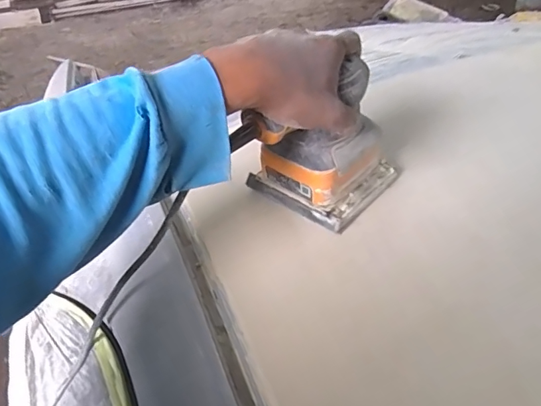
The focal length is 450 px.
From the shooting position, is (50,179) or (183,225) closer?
(50,179)

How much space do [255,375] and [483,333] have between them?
0.169m

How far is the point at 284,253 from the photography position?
39.3 cm

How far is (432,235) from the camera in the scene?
400 millimetres

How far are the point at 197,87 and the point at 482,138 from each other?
36.3cm

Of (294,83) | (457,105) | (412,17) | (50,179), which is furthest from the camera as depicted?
(412,17)

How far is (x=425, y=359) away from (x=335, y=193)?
6.03 inches

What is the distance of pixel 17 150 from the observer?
25.6 centimetres

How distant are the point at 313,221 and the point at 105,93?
21.6 centimetres

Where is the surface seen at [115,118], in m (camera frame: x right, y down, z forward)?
(-0.091, -0.050, 0.267)

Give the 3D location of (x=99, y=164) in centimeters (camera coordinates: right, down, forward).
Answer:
(-10.2, -2.3, 27.2)

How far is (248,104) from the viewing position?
297mm

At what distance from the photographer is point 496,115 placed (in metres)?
0.544

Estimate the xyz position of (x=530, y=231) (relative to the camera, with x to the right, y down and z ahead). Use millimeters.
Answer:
(228, 25, 399)

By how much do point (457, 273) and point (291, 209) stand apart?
0.154 meters

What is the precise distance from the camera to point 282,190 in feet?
1.408

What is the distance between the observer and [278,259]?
39.1cm

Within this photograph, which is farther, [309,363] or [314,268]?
[314,268]

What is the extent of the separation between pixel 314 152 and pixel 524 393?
23.0 cm

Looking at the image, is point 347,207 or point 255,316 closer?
point 255,316

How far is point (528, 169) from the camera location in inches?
18.33

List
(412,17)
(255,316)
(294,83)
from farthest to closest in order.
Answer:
(412,17), (255,316), (294,83)

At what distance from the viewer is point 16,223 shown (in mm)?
262
